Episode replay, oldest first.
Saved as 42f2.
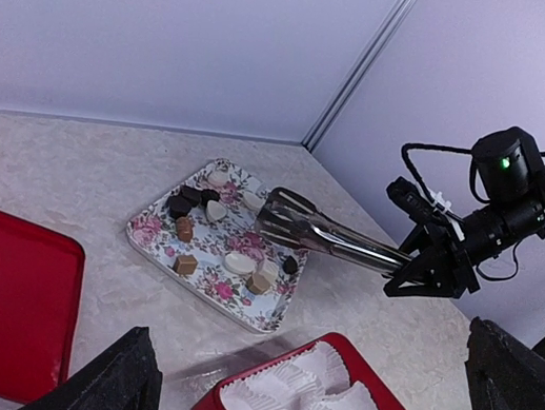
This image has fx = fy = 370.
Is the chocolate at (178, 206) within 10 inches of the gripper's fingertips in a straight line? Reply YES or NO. NO
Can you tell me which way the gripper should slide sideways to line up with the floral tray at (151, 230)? left
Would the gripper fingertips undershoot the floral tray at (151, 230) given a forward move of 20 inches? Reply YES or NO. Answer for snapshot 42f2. NO
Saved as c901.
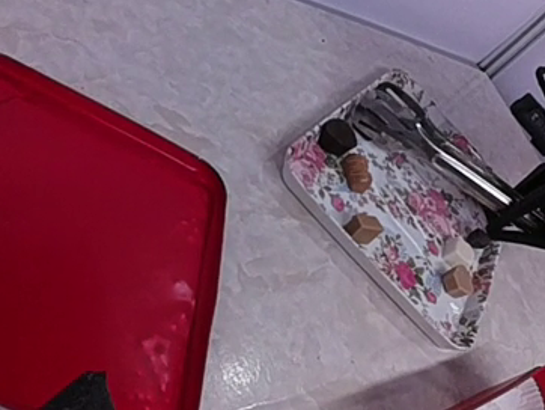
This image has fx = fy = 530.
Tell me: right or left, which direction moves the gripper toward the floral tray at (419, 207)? right
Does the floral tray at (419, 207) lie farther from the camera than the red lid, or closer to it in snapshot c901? farther
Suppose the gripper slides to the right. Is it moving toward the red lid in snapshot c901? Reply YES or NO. NO
